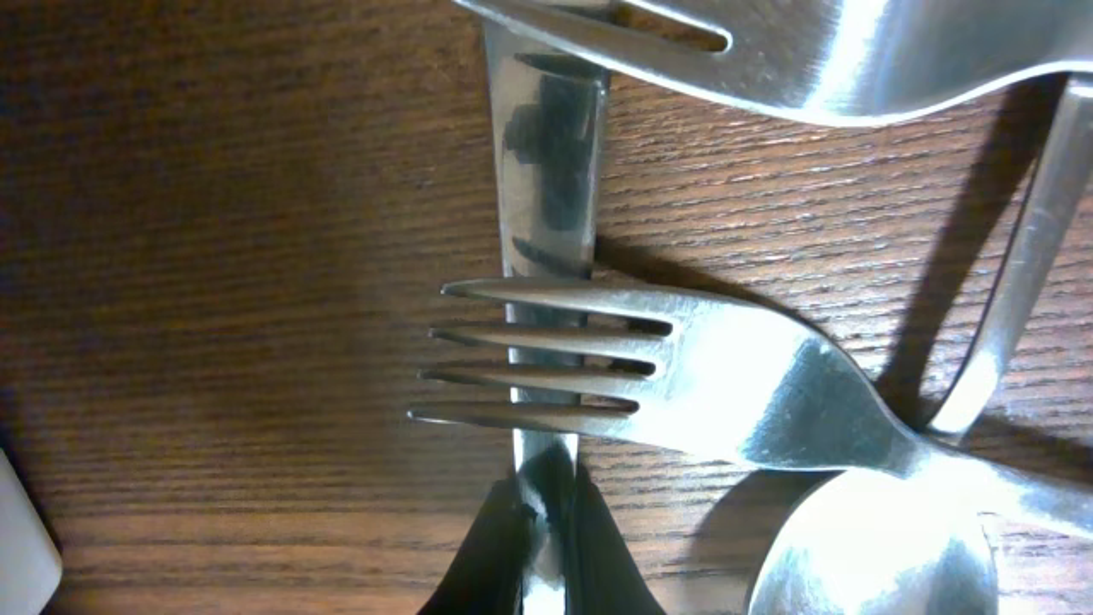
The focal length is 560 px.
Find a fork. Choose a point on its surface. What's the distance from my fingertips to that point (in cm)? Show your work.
Where the fingertips would meet: pixel (540, 509), depth ≈ 9.5 cm
Fork: pixel (753, 395), depth ≈ 8.2 cm
Forward = object depth - fingertip depth = 8.2 - 9.5 = -1.3 cm
Right of the fingertips ≈ 3.2 cm
Down from the fingertips ≈ -2.2 cm
Distance = √(forward² + right² + down²) = √((-1.3)² + 3.2² + (-2.2)²) = 4.1 cm
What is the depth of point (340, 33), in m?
0.073
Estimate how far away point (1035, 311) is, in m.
0.080
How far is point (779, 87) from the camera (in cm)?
6.9
